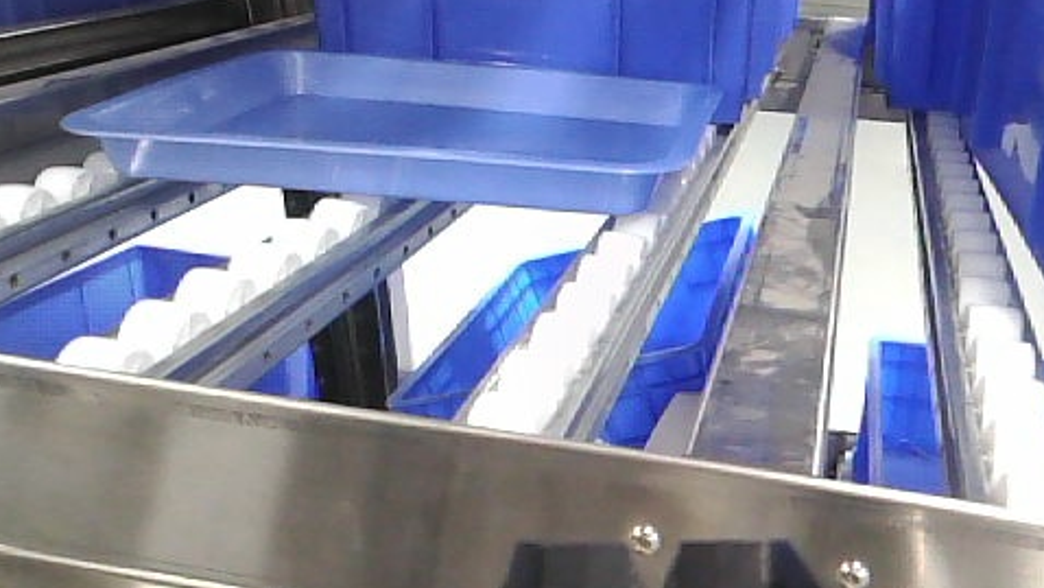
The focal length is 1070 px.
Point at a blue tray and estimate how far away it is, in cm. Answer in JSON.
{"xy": [499, 134], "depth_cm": 67.2}
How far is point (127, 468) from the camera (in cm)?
32.2
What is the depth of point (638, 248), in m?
0.50
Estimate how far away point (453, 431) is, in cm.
29.8
